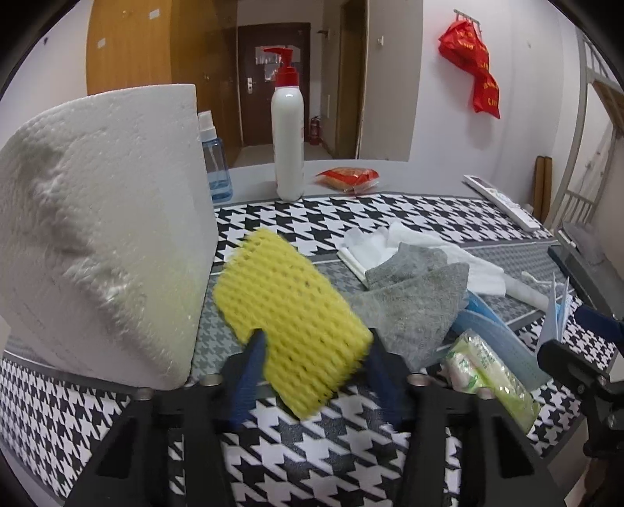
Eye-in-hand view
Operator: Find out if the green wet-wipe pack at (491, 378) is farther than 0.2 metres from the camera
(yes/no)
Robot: No
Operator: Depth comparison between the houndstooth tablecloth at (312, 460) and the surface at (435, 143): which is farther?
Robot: surface at (435, 143)
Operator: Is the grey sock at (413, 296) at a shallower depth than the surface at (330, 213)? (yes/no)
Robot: Yes
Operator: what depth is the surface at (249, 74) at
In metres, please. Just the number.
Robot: 2.467
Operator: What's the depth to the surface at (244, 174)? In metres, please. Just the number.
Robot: 0.376
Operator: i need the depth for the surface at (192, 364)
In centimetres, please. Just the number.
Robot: 13.9
